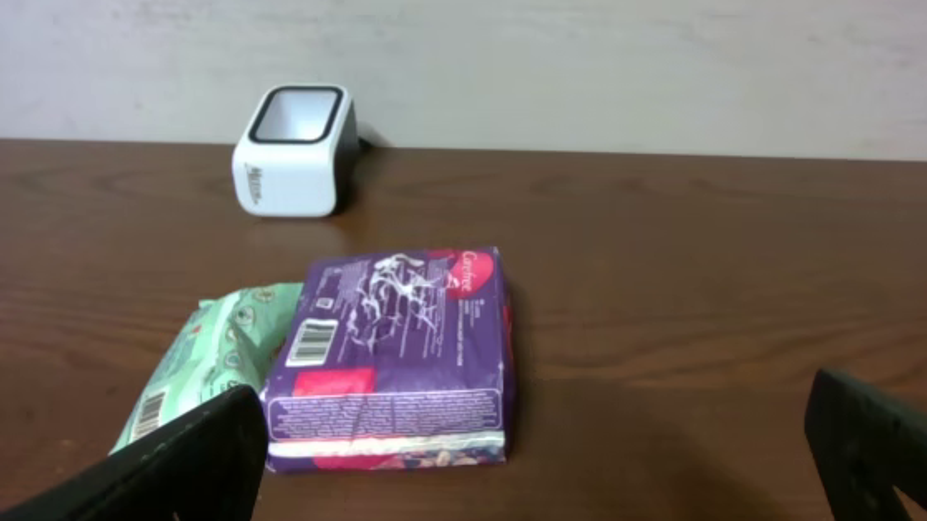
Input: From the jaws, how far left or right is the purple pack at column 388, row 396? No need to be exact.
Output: It comes to 6 cm left.
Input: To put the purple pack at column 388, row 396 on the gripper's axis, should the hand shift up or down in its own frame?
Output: Move down.
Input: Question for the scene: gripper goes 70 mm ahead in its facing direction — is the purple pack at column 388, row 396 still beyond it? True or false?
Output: true
